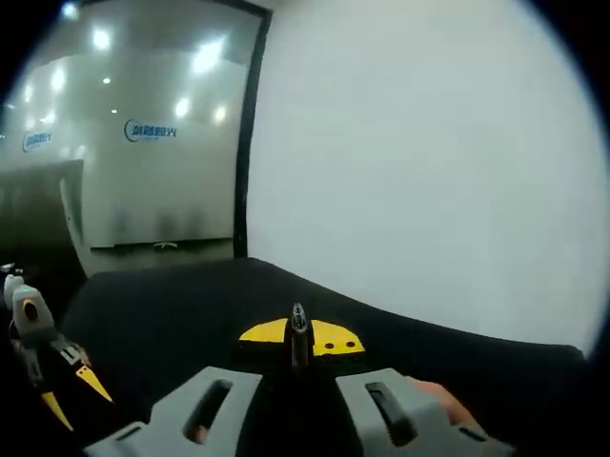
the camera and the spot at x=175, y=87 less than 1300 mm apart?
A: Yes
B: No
A
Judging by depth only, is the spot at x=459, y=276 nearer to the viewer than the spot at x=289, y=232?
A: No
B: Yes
B
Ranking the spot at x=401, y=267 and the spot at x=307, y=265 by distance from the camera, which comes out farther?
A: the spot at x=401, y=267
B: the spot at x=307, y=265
B
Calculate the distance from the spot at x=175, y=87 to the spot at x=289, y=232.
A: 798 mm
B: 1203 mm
A
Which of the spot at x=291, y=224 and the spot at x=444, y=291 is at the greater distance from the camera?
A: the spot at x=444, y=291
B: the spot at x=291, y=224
B
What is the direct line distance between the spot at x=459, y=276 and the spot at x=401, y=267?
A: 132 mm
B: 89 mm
A
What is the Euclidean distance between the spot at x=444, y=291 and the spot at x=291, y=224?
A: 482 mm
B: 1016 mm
A
